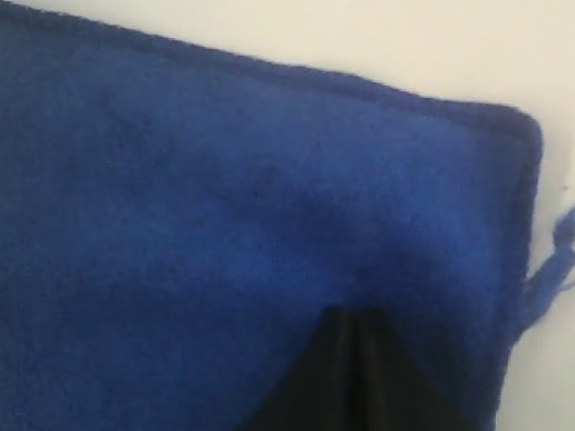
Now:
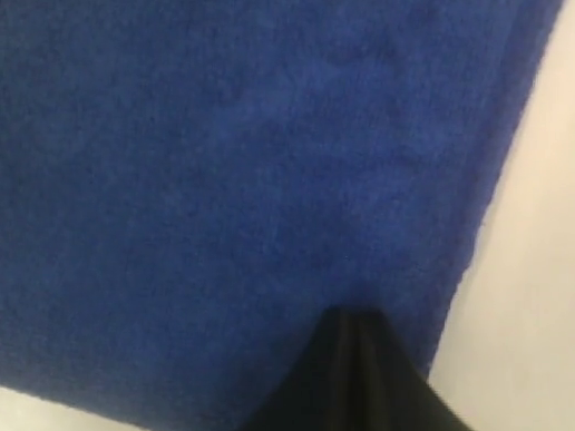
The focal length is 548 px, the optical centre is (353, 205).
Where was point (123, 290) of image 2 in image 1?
out of view
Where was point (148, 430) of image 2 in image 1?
out of view
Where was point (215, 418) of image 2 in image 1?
out of view
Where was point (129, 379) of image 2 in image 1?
out of view
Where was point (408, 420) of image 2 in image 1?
on the gripper
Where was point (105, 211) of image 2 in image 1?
out of view
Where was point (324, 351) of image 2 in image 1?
on the gripper
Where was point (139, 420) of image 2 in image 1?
out of view
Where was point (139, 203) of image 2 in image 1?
out of view
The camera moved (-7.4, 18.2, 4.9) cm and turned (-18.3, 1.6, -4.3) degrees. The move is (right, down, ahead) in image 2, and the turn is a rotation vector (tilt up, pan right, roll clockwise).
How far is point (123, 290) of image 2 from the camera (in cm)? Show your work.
Match in image 1: out of view, so can't triangulate
Estimated depth ≈ 12.0 cm
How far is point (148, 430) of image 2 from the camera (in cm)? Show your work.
Match in image 1: out of view, so can't triangulate
Estimated depth ≈ 12.4 cm
